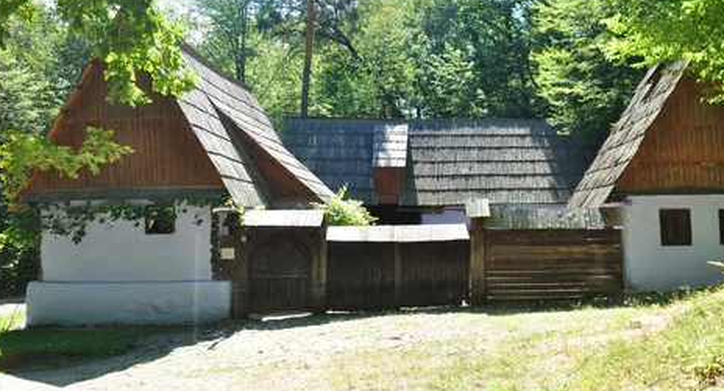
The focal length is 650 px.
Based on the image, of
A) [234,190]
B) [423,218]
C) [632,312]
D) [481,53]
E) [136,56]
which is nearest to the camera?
[136,56]

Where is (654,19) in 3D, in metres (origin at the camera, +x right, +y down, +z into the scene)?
(3.70, -2.23, 7.99)

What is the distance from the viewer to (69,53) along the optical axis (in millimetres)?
36936

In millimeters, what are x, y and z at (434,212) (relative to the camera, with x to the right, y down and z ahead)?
(2389, 561, 21283)

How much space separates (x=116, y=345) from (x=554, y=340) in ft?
26.0

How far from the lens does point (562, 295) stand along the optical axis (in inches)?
574

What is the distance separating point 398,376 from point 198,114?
9.51 m

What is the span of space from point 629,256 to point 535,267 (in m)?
2.54

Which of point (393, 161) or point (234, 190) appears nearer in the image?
point (234, 190)

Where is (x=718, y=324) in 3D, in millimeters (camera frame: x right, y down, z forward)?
(4621, 1681, 8213)

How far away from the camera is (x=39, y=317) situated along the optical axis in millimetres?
14784

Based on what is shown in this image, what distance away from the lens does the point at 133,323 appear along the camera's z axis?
1454cm

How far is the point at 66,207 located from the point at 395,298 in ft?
25.0

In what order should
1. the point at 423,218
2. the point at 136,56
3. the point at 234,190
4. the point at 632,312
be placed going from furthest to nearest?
the point at 423,218 > the point at 234,190 > the point at 632,312 > the point at 136,56

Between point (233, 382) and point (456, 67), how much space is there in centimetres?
2918

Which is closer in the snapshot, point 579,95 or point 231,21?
point 579,95

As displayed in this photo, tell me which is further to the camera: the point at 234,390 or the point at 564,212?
the point at 564,212

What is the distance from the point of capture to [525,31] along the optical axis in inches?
1427

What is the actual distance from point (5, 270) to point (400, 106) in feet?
68.8

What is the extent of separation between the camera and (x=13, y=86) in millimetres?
22526

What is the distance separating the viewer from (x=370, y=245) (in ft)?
48.5

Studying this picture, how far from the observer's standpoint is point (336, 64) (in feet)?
127

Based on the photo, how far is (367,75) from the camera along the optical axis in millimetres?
36275
